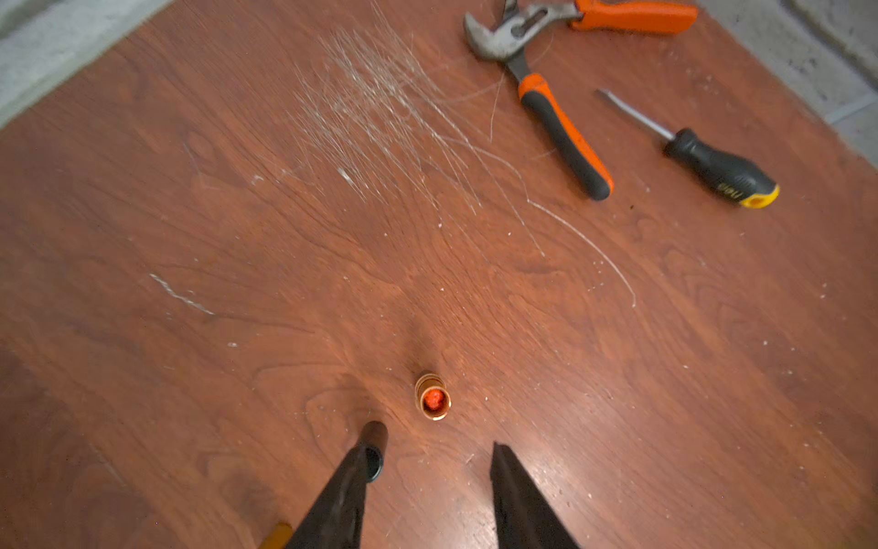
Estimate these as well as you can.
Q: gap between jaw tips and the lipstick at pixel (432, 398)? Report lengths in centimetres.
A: about 9.4 cm
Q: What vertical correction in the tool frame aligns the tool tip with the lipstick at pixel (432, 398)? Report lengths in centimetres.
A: down: 5.6 cm
